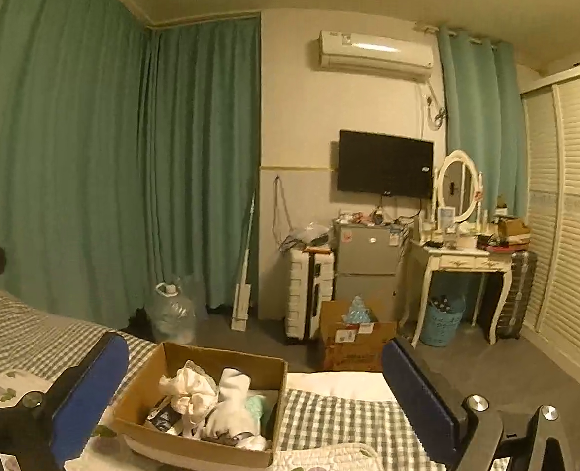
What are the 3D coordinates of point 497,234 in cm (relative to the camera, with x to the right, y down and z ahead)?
(158.8, -2.4, 191.2)

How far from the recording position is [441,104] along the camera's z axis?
204.1 centimetres

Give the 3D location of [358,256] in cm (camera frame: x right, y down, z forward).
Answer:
(42.6, 12.4, 183.9)

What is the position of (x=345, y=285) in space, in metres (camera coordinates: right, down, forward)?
(0.347, 0.310, 1.859)

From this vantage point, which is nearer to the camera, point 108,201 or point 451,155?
point 108,201

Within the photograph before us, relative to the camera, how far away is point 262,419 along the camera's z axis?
0.406 meters

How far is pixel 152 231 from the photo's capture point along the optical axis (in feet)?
7.211

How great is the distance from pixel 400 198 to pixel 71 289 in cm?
222.9

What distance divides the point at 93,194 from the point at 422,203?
2239 millimetres

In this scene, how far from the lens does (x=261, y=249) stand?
7.366ft

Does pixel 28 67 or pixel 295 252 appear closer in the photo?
pixel 28 67

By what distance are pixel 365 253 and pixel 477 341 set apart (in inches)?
46.88

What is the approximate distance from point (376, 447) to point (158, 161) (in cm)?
228.1

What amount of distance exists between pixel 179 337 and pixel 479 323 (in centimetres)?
229.9

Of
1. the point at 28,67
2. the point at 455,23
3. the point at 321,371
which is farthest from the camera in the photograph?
the point at 455,23

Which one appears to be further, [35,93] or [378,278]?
[378,278]

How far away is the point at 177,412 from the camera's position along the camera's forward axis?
35.0 cm

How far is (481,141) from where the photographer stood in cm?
198.0

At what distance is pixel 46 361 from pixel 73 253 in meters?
1.108

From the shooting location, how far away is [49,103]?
1.049 m

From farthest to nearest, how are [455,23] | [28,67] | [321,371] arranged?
[455,23], [321,371], [28,67]

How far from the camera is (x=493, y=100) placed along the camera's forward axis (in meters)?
1.919

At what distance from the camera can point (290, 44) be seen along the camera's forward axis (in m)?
2.008
